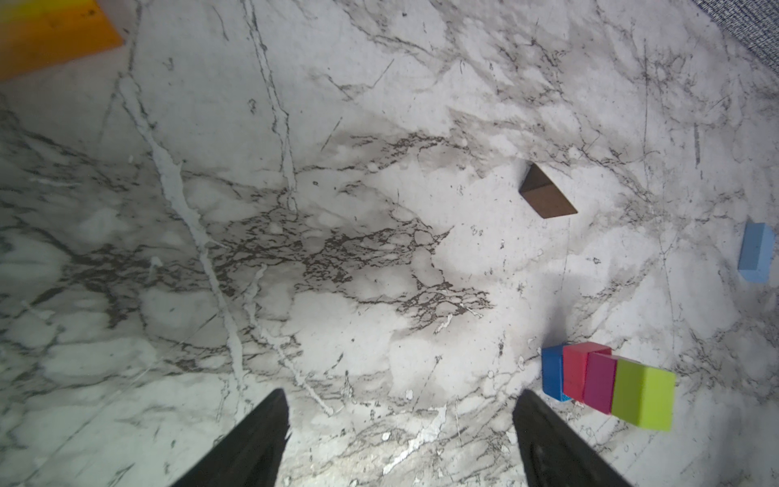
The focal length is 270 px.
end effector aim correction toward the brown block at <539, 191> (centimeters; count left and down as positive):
(-9.5, -3.9)
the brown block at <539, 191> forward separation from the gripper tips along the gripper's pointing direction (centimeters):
11.7
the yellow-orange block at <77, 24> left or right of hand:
left
